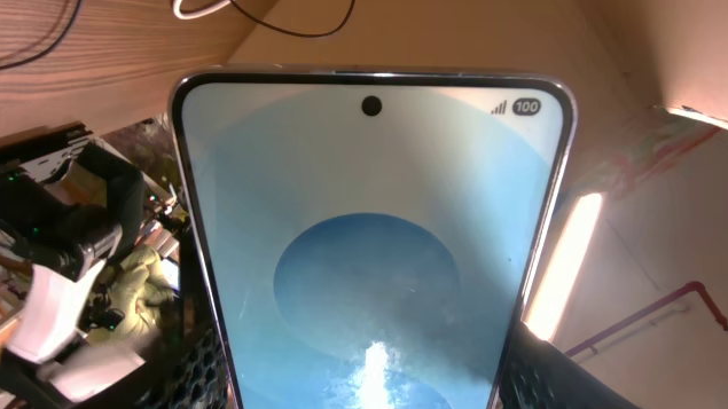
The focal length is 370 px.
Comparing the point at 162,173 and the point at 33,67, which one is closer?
the point at 33,67

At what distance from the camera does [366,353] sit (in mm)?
83

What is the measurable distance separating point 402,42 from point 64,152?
63.6cm

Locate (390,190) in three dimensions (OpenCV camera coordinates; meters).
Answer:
(0.005, -0.002, 0.068)

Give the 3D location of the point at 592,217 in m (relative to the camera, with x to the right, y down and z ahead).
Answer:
(1.539, 0.085, 2.484)

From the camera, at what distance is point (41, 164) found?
0.477 m

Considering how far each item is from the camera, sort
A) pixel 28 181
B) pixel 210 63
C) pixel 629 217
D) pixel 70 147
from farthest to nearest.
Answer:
pixel 629 217 > pixel 210 63 > pixel 70 147 > pixel 28 181

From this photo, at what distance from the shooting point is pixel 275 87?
0.061 metres

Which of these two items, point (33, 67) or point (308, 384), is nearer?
point (308, 384)

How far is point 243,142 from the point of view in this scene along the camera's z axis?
0.064 m

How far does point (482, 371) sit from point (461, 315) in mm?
17

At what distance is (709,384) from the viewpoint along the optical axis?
2088 mm

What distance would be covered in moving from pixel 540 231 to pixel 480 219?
12 mm

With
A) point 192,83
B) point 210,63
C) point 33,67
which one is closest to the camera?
point 192,83

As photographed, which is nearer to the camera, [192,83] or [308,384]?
[192,83]

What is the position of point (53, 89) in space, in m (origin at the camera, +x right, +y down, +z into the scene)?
(-0.356, -0.131, 0.423)

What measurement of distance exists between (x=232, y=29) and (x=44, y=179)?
1.354ft

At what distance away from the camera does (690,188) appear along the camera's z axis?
93.52 inches

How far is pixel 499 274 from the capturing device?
0.244 ft

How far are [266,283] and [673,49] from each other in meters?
0.844

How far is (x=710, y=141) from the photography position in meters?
2.359

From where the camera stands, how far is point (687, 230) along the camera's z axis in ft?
7.653
